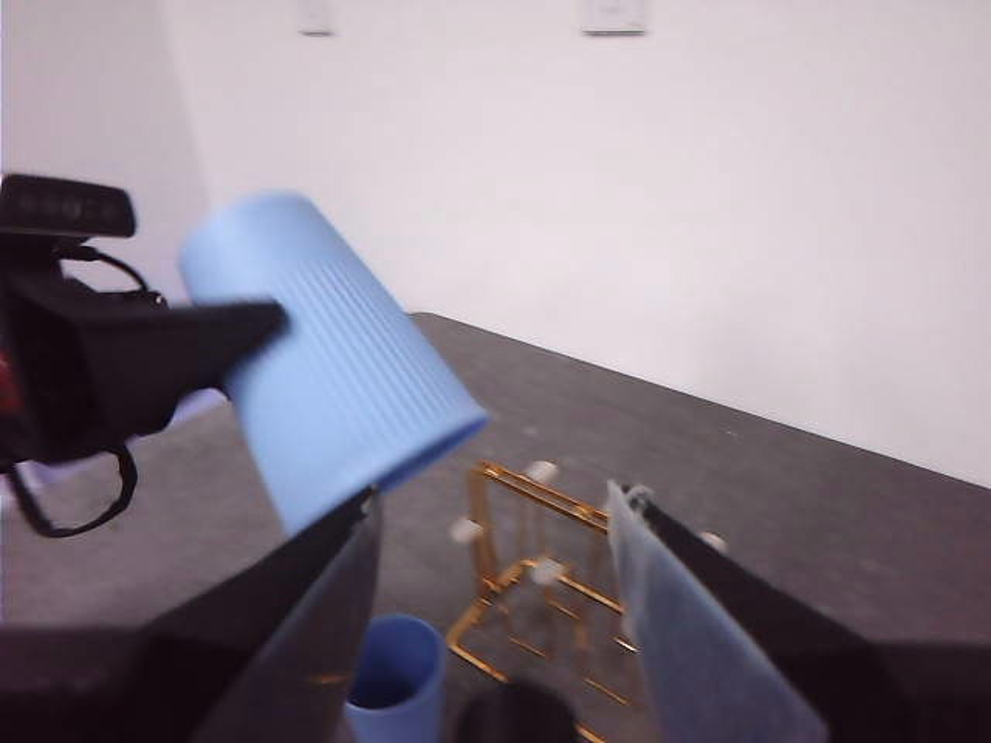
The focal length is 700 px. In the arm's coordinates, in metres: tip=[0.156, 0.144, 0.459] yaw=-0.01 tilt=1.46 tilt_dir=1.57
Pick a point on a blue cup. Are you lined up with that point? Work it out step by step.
Blue cup: pixel (349, 403)
Where the gripper would land if lowered vertically: below the picture
Offset right in the picture ≈ -0.064 m
Offset up in the picture ≈ 0.135 m
Picture right, in the arm's axes = (cos(yaw), sin(yaw)) = (cos(-0.01), sin(-0.01)) = (1.000, -0.010)
Picture up, in the arm's axes = (-sin(yaw), cos(yaw)) = (0.010, 1.000)
Move = offset right · picture right + offset up · picture up = -0.064 · (1.000, -0.010) + 0.135 · (0.010, 1.000) = (-0.063, 0.136) m
Target = tip + move = (0.156, 0.144) + (-0.063, 0.136) = (0.093, 0.280) m
Length of the move = √((-0.063)² + 0.136²) = 0.150 m
Lined up (within 0.02 m)? 0.150 ≥ 0.02, so no
